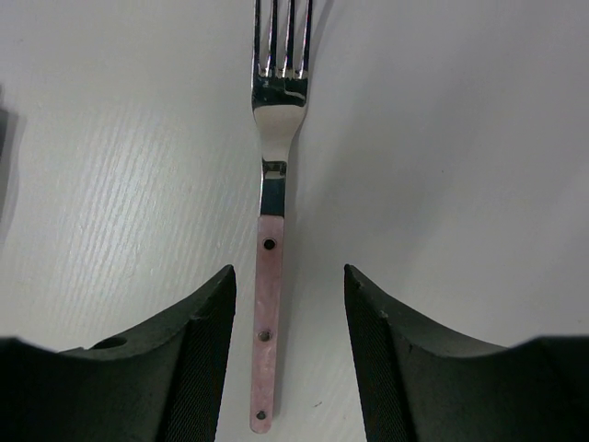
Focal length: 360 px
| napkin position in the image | can't see any napkin |
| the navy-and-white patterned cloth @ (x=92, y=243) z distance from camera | no navy-and-white patterned cloth visible |
